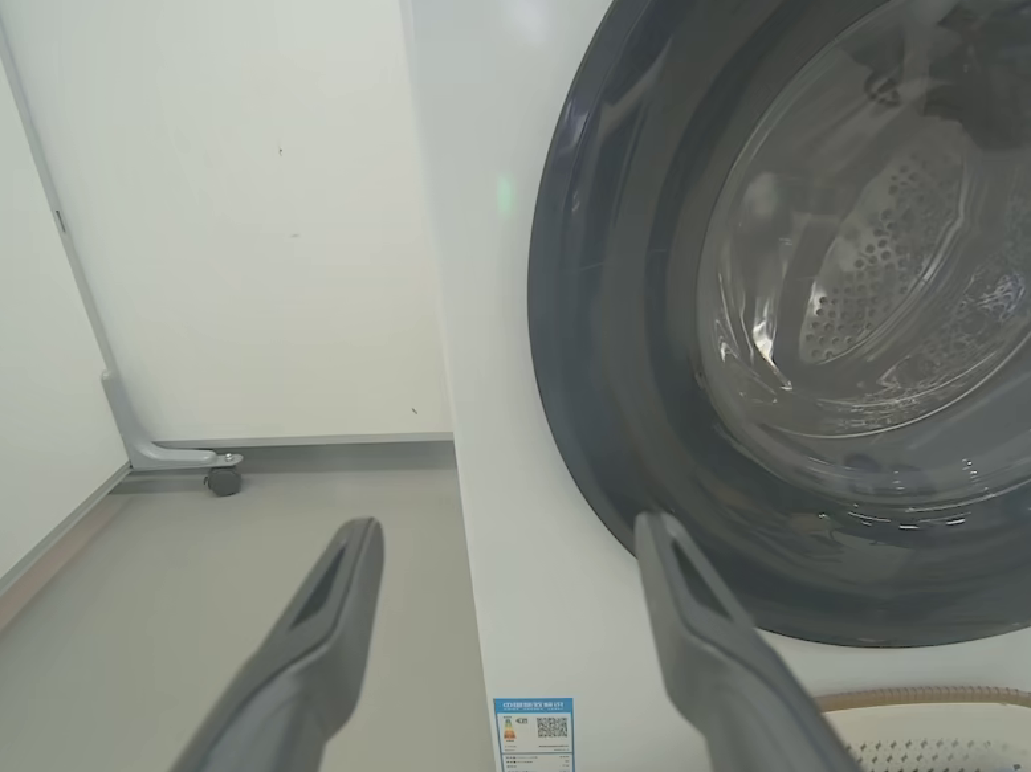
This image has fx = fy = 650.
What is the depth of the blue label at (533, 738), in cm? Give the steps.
Physical size ≈ 6.2 cm
Opposite edges: (497, 740), (573, 737)
Size in pixels = √((573 - 497)² + (740 - 737)²) = 76 px
Distance from the camera = focal length × physical size / size in pixels = 650 × 6.2 / 76 = 53.0 cm
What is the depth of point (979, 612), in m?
0.386
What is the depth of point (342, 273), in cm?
86.8
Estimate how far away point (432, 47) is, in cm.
28.9
